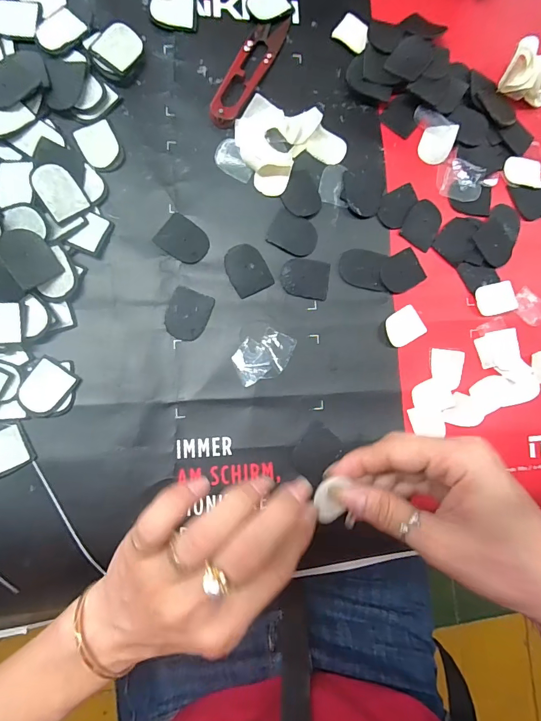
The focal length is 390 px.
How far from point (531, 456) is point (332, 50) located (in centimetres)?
34.1

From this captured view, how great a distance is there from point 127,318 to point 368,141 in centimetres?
22.0

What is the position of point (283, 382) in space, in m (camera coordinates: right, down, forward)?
(0.009, 0.016, 0.273)

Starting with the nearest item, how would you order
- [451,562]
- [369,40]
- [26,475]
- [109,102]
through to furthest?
1. [451,562]
2. [26,475]
3. [109,102]
4. [369,40]

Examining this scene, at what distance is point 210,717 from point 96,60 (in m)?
0.492

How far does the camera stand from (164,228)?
0.892 ft

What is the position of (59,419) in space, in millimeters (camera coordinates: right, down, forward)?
(-135, 38, 251)

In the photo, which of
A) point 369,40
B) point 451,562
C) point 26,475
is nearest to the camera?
point 451,562

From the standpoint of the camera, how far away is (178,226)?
0.896 ft

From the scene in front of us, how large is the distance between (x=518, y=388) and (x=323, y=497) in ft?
0.573

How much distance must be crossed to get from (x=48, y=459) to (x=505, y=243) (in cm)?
36.0

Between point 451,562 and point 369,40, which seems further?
point 369,40

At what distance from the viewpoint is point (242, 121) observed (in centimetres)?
28.1

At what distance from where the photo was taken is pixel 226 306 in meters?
0.273

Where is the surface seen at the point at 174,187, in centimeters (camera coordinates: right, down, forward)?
(-6.7, -12.2, 27.5)

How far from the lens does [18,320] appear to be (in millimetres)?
244

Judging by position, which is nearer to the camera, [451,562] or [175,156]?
[451,562]

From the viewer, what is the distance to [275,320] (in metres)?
0.275

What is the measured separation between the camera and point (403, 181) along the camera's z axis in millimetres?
293

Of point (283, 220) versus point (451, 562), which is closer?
point (451, 562)

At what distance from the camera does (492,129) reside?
0.302 meters

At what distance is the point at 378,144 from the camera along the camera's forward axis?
0.296 metres

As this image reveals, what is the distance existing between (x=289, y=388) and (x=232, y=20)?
0.274 metres
